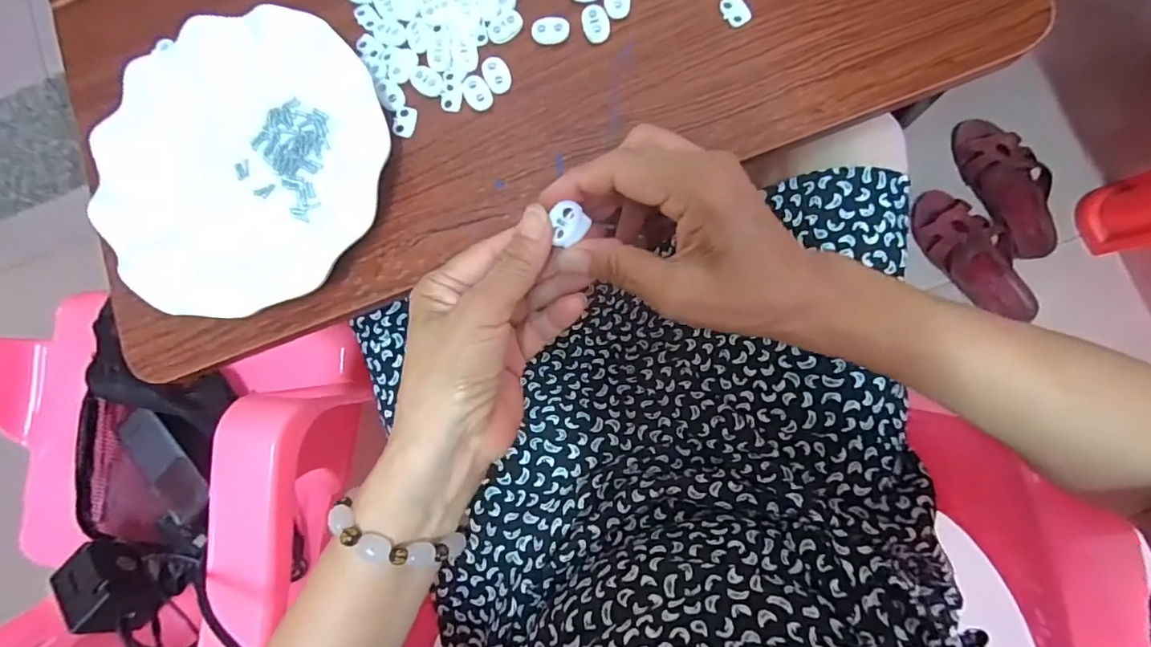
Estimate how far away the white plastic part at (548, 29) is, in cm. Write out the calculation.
Edge pixels: (530, 31), (569, 31)
Real span ≈ 2.4 cm
Apparent span = 569 - 530 = 39 px
Focal length ≈ 520 px
Distance from the camera = focal length × real span / apparent span = 520 × 2.4 / 39 = 32.0 cm
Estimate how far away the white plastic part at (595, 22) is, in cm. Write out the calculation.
Edge pixels: (595, 4), (595, 44)
Real span ≈ 2.4 cm
Apparent span = 44 - 4 = 40 px
Distance from the camera = focal length × real span / apparent span = 520 × 2.4 / 40 = 31.2 cm
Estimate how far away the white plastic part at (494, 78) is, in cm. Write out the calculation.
Edge pixels: (496, 56), (496, 94)
Real span ≈ 2.3 cm
Apparent span = 94 - 56 = 38 px
Distance from the camera = focal length × real span / apparent span = 520 × 2.3 / 38 = 31.5 cm
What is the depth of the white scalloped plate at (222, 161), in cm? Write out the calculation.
Edge pixels: (251, 9), (251, 315)
Real span ≈ 18.9 cm
Apparent span = 315 - 9 = 306 px
Distance from the camera = focal length × real span / apparent span = 520 × 18.9 / 306 = 32.1 cm
